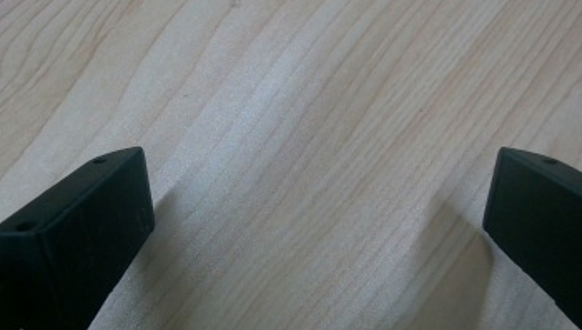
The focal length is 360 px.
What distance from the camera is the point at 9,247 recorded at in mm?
53

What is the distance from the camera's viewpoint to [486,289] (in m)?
0.09

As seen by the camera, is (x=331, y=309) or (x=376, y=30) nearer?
(x=331, y=309)

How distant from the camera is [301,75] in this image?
117 mm

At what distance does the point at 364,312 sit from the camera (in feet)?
0.29

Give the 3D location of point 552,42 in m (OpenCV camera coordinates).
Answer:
(0.093, -0.043, 0.127)

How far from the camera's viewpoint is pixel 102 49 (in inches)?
4.68

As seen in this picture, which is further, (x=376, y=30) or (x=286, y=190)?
(x=376, y=30)

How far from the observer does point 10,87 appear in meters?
0.11

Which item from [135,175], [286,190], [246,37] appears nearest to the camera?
[135,175]

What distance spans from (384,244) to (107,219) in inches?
2.64

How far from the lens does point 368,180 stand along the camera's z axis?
0.338 ft

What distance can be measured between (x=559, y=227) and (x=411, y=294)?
0.124 feet

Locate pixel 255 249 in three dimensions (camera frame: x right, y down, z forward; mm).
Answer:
(-9, 22, 95)

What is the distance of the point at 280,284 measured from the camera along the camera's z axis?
91 mm

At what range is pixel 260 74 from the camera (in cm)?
11.7

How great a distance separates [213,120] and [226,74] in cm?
1.7

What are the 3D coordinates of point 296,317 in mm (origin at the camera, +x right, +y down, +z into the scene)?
(1, 38, 88)

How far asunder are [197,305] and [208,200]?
2.7 cm

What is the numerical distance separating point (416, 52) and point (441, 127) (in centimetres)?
2.9

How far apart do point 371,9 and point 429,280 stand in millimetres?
94

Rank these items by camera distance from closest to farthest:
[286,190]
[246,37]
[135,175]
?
[135,175]
[286,190]
[246,37]
